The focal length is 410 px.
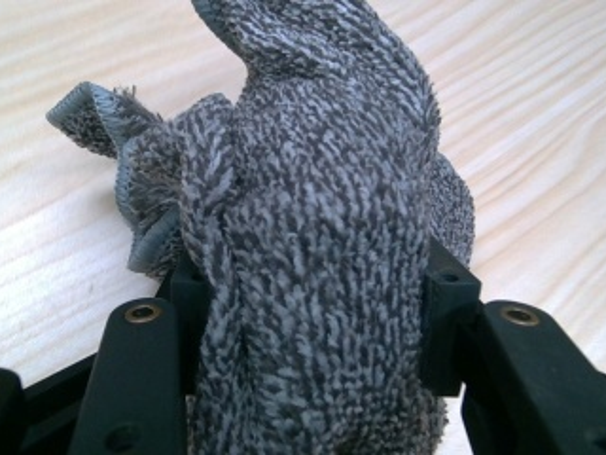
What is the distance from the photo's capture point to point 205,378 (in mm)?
70

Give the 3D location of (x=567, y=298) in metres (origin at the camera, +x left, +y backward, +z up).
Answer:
(-0.100, -0.163, -0.027)

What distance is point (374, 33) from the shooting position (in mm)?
83

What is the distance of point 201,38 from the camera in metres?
0.19

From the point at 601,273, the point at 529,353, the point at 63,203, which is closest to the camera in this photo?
the point at 529,353

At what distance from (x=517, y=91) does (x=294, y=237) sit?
0.631 ft

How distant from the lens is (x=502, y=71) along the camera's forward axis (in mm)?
217

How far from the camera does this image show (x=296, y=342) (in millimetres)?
69

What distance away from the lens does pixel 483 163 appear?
187mm

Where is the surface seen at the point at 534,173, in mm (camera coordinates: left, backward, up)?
(-102, -189, 24)

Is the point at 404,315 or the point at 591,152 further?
the point at 591,152

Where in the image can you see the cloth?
[317,190]

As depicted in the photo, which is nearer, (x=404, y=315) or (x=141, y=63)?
(x=404, y=315)

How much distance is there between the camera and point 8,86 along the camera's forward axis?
16.2 cm

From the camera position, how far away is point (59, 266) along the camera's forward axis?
0.441 ft

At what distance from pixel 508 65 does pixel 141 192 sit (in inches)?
7.86

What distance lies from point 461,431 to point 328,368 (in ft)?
0.24

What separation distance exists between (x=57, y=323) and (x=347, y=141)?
11.1 cm
